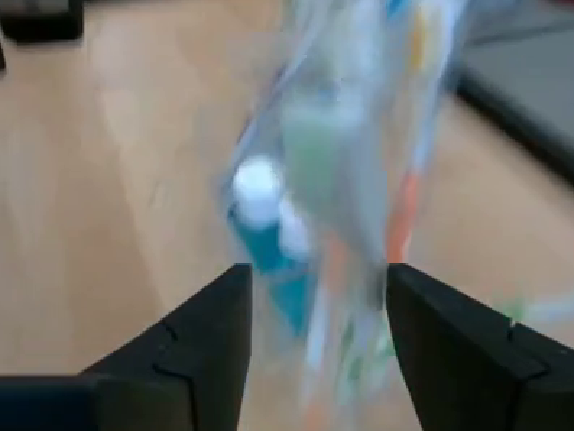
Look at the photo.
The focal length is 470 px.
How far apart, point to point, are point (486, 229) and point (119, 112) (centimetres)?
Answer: 30.6 cm.
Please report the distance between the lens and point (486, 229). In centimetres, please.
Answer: 31.7 cm.
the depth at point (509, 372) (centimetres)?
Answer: 6.2 cm.
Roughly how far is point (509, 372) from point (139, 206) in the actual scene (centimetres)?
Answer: 29.1 cm.
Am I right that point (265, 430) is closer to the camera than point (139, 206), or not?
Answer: Yes.
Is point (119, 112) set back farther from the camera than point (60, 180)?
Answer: Yes.
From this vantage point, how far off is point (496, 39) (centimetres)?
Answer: 244.0 cm.
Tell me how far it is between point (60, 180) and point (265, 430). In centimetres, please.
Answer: 23.0 cm.
